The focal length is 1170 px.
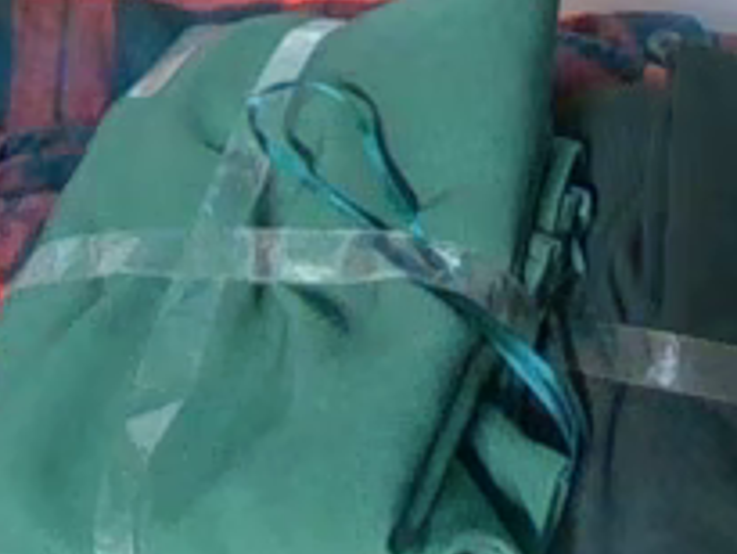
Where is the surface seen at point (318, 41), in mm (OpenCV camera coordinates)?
(-10, -56, 296)

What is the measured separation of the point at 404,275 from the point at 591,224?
0.159 feet

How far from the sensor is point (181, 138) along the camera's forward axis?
0.301 m

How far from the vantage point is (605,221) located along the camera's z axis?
0.268 meters

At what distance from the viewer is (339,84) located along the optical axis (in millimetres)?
278

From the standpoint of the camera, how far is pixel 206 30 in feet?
1.080

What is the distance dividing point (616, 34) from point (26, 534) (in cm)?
20.5

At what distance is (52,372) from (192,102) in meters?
0.074

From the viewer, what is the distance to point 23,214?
32.0 centimetres

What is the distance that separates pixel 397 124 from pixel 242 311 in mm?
54

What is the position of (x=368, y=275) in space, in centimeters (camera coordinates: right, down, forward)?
(0.1, 0.0, 26.0)

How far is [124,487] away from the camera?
0.266 meters

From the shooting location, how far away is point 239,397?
0.257m

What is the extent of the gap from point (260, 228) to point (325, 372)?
0.047 meters

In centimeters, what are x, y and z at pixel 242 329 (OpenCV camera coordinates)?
(-2.6, 1.2, 26.8)

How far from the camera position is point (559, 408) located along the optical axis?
245mm

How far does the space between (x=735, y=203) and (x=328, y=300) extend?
93mm

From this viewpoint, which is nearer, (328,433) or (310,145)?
(328,433)

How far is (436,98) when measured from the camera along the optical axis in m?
0.266
